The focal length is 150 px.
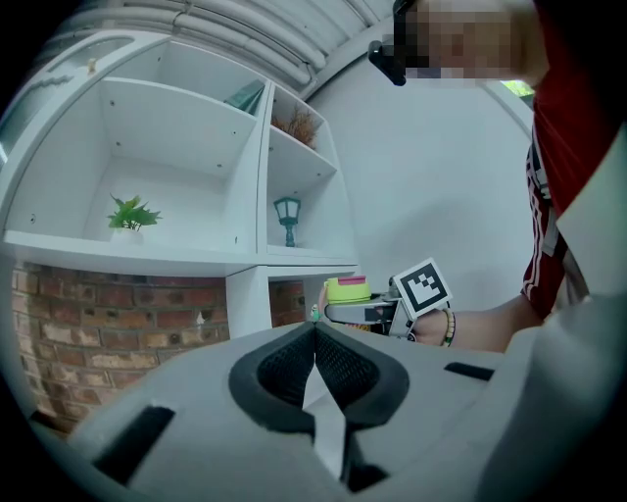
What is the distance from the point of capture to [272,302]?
0.498 metres

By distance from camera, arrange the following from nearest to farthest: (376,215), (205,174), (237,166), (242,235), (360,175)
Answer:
(242,235), (237,166), (205,174), (376,215), (360,175)

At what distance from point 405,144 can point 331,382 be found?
2.561 ft

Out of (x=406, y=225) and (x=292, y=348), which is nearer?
(x=292, y=348)

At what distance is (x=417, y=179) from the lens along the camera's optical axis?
1.533ft

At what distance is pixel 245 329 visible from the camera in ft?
0.783

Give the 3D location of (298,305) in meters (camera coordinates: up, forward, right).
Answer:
(-0.218, 0.558, -0.063)

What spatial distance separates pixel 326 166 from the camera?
17.30 inches

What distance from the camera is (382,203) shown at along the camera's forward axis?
1.860ft

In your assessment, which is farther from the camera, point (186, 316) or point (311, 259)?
point (186, 316)

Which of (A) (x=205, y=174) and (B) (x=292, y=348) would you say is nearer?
(B) (x=292, y=348)

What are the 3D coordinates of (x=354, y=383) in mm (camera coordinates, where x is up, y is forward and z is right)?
(-72, 62, 21)

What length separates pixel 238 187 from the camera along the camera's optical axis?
0.928 feet

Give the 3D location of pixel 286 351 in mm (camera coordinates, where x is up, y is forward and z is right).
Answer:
(-58, 73, -16)

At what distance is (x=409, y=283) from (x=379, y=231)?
42.9 cm

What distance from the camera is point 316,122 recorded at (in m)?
0.532

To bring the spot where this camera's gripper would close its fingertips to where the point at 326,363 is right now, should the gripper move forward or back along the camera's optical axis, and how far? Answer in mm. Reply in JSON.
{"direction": "back", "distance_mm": 22}

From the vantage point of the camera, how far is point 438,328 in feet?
0.547

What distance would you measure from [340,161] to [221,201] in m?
0.639

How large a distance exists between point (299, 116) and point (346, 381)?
27.99 inches

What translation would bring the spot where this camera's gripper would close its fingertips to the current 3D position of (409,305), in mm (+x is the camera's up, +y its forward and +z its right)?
(-21, 63, 120)

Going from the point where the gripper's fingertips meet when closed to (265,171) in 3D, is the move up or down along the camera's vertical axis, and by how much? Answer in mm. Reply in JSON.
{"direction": "up", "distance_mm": 201}

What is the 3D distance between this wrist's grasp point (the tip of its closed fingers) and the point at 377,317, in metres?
0.129

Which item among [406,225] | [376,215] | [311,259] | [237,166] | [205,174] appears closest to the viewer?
[311,259]

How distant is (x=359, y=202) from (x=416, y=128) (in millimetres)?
431

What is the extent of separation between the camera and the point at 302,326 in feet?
0.331

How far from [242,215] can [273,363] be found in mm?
240
